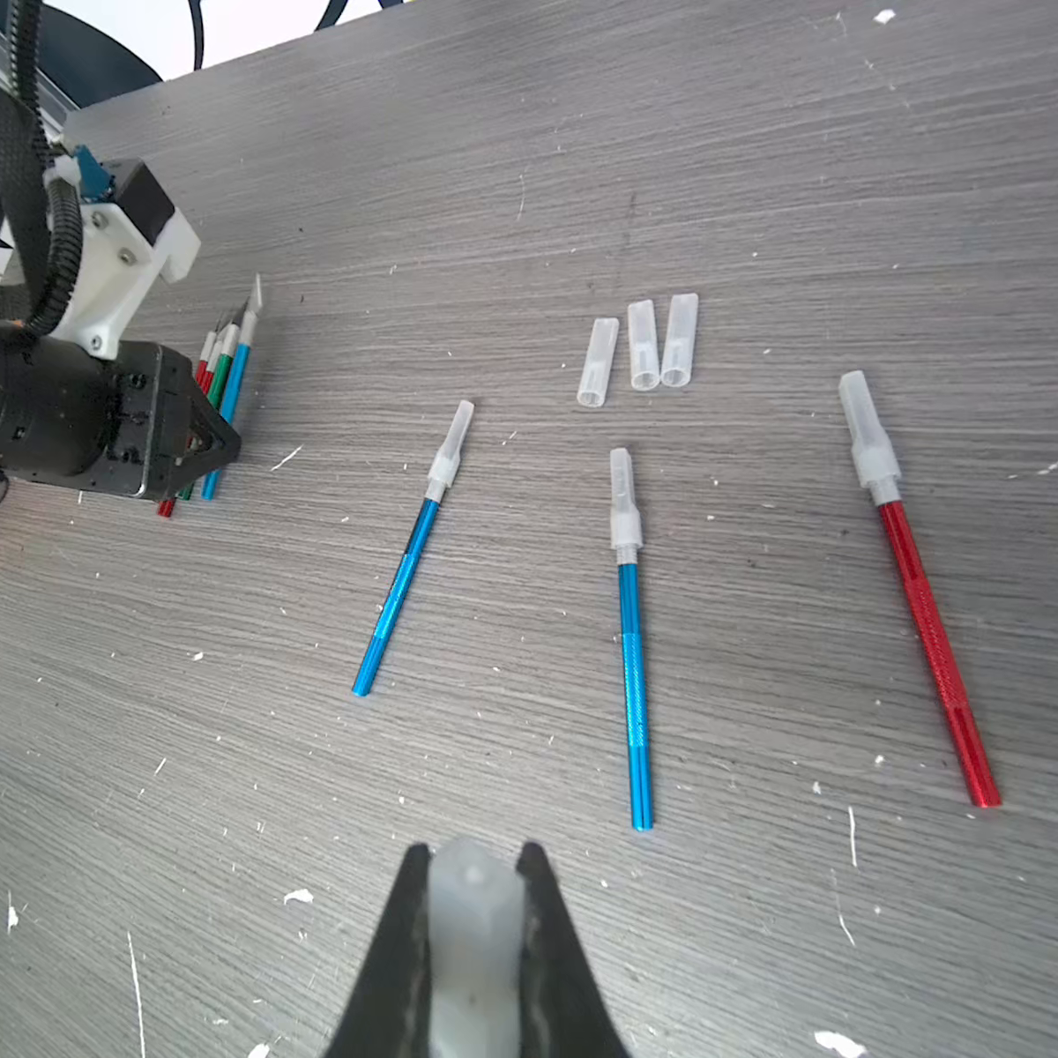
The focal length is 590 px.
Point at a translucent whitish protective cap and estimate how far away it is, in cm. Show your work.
Position in the image: (596, 368)
Endpoints: (589, 406), (607, 318)
Apparent size = √((607 − 589)² + (406 − 318)²) = 90 px
Real size ≈ 4.4 cm
Distance = focal length × real size / apparent size = 590 × 4.4 / 90 = 28.8 cm
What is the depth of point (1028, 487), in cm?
20.4
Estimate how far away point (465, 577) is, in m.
0.285
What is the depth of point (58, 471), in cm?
26.5
